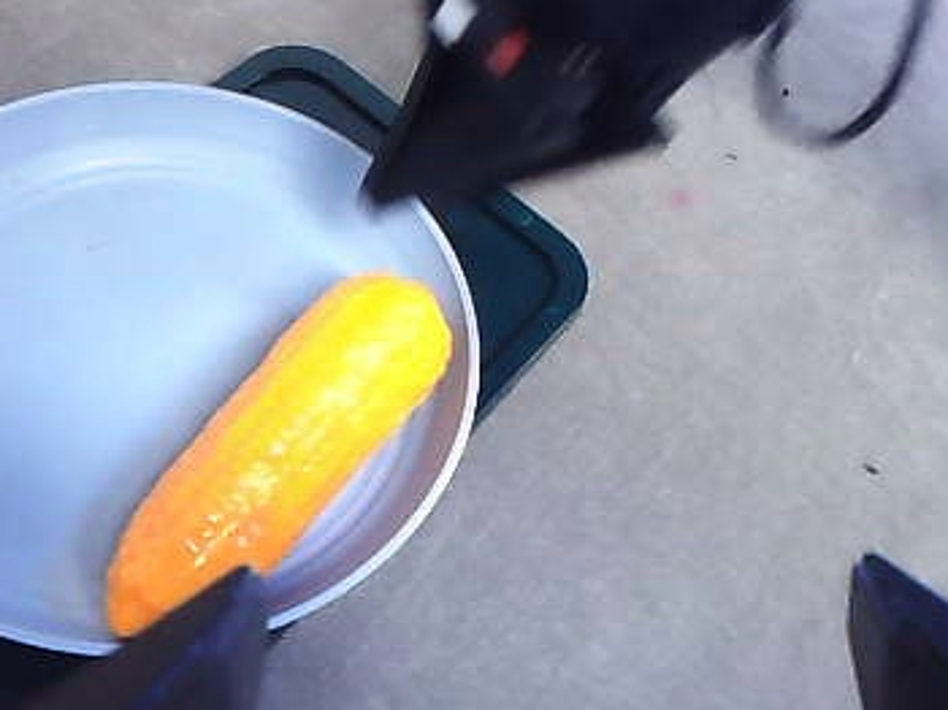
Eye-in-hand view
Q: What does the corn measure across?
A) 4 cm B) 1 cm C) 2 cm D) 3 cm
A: A
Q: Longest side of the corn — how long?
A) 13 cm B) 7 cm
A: A
